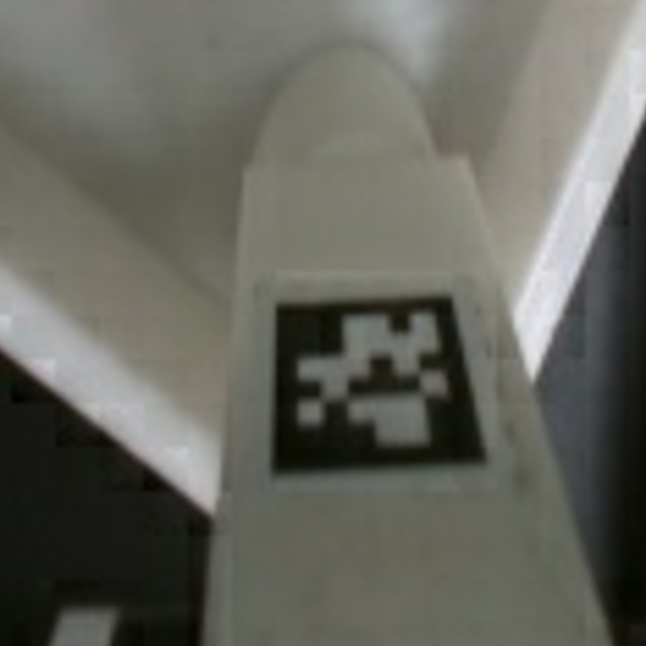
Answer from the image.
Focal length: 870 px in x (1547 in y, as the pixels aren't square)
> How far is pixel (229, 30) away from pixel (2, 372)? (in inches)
2.1
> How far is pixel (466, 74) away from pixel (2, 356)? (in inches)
3.4
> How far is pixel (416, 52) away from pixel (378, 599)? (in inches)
3.4
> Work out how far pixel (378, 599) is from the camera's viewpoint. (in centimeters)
6.8
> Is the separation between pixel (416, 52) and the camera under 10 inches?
yes
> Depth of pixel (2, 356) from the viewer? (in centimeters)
15.7
